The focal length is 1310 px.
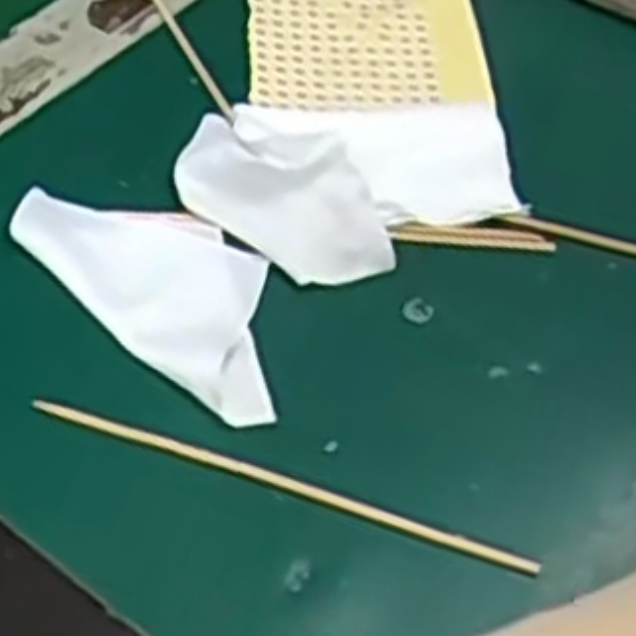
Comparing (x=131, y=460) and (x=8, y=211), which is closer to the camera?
(x=131, y=460)

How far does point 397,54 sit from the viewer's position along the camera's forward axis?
0.501 meters

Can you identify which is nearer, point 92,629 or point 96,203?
point 92,629

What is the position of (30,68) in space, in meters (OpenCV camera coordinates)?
(-0.107, -0.092, 0.474)

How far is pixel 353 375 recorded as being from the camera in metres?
0.396

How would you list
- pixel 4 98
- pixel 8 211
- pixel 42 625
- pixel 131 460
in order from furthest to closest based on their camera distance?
pixel 4 98
pixel 8 211
pixel 131 460
pixel 42 625

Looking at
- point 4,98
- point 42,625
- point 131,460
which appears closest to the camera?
point 42,625

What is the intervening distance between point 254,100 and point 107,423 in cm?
15.6

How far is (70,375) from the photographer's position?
38.0cm

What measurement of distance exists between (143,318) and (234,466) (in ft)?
0.189

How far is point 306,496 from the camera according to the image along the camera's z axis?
368 millimetres

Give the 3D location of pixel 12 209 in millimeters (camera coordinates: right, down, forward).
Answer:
(-99, -35, 417)

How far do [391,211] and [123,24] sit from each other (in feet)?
0.466

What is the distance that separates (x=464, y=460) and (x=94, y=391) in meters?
0.107

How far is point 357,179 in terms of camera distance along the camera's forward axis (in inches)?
16.62

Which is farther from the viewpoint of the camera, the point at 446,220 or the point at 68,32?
the point at 68,32

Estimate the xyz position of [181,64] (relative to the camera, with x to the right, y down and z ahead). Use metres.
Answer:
(-0.051, -0.095, 0.485)

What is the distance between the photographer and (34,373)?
0.379 meters

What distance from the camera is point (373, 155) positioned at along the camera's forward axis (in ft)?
1.401

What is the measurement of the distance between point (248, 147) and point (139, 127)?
49mm

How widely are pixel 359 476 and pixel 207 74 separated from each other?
0.587 feet

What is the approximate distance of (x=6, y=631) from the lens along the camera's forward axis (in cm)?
33.3

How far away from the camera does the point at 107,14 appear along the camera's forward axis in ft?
1.654
